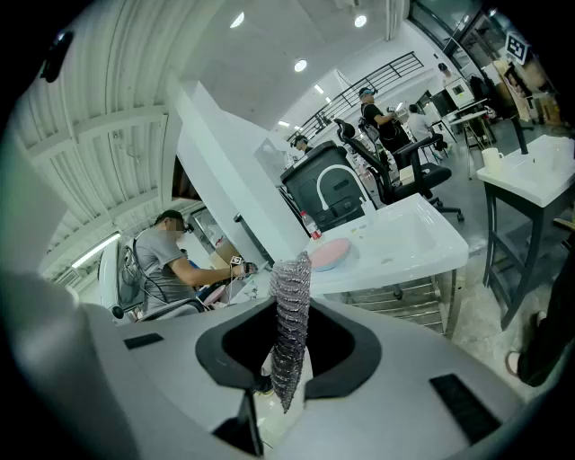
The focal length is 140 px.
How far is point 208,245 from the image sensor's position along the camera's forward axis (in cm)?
232.5

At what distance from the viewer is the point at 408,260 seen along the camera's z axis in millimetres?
304

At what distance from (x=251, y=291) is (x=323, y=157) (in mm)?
1108

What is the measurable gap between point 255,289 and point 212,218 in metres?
2.04

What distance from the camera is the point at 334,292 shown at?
44.1 cm

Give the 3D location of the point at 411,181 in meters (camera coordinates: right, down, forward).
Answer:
(0.918, -0.364, 0.779)

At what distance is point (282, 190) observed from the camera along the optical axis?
1.50m

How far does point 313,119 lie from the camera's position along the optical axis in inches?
209.69

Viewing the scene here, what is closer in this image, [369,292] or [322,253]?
[322,253]

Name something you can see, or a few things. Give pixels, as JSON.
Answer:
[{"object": "mesh scrubber", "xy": [292, 288]}]

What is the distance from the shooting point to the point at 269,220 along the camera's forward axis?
821 millimetres

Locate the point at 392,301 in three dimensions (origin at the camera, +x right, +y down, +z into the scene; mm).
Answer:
(686, 477, 717)

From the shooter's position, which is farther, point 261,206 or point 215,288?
point 215,288

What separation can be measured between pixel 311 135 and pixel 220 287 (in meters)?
7.09

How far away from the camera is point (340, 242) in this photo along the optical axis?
70.3cm

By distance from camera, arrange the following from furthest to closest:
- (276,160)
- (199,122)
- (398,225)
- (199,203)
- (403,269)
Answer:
(199,203) → (276,160) → (199,122) → (398,225) → (403,269)

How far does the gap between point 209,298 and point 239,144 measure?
1296 millimetres

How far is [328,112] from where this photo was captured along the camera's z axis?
4.87 m
